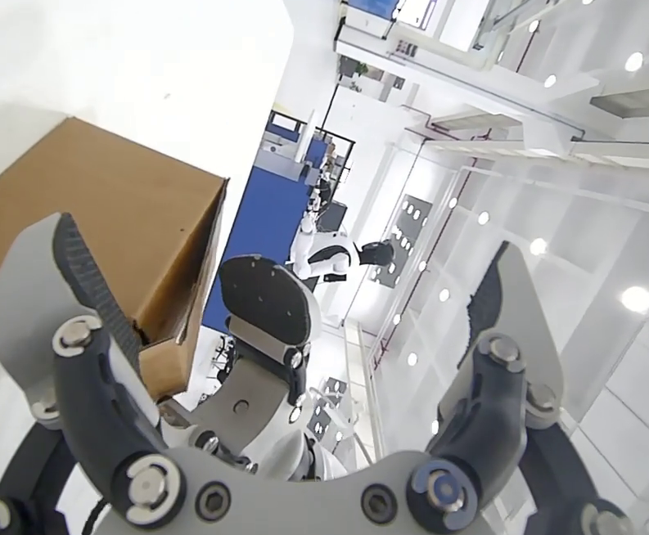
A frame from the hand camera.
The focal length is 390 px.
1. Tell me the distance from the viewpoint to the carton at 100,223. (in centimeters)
roughly 14.4 cm
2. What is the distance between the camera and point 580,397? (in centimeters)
roughly 799.7 cm
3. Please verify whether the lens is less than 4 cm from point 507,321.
no
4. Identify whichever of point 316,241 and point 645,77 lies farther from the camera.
point 645,77
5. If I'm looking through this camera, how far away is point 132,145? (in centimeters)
roughly 16.6 cm
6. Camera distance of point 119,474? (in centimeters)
roughly 6.3 cm
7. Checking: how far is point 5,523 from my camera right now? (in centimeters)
roughly 6.2 cm
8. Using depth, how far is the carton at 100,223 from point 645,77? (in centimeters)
roughly 877.6 cm
